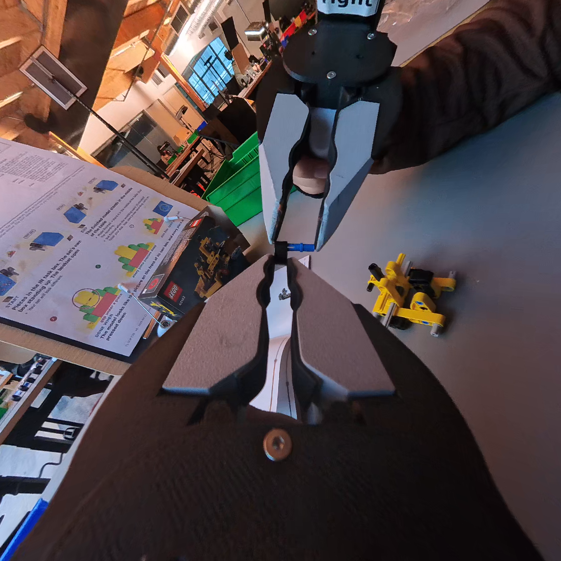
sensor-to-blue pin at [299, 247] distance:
0.14 meters
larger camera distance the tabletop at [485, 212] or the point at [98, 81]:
the point at [98, 81]
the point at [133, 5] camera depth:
4.97 meters
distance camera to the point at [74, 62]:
4.06 meters
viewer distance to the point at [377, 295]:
0.23 meters
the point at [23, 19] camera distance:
3.43 meters
